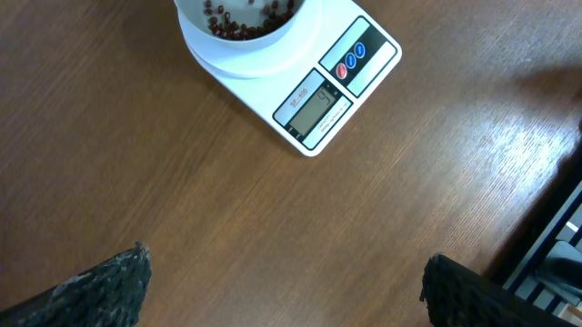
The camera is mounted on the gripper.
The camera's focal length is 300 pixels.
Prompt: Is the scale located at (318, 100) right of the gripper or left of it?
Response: Right

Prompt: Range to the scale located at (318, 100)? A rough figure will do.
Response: 12 inches

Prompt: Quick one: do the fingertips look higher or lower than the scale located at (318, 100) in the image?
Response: Lower

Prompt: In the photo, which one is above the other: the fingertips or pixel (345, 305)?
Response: The fingertips

